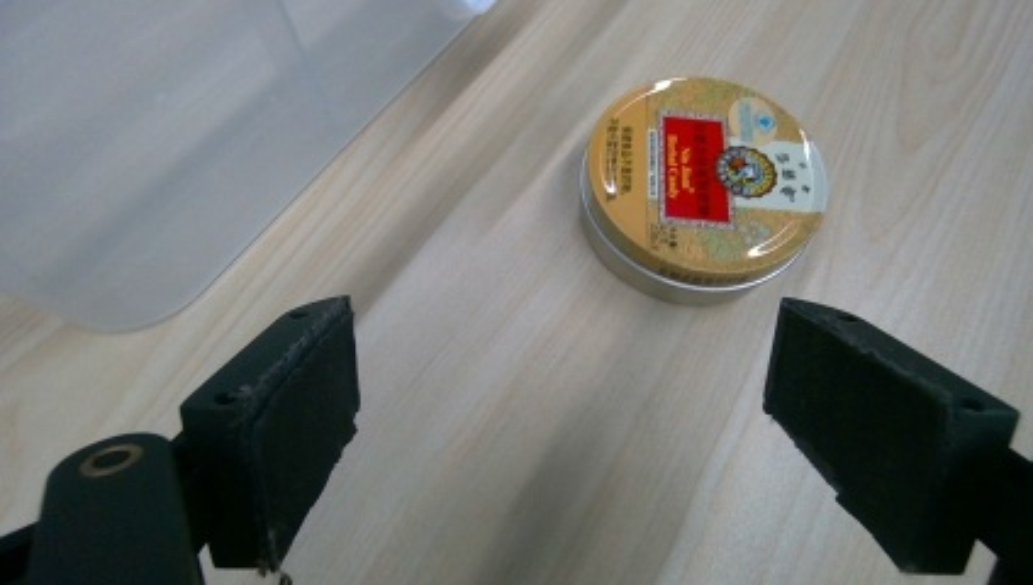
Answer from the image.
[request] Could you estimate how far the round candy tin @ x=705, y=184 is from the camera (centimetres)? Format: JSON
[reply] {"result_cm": 15.1}
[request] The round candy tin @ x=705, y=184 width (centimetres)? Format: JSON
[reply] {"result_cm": 7.2}
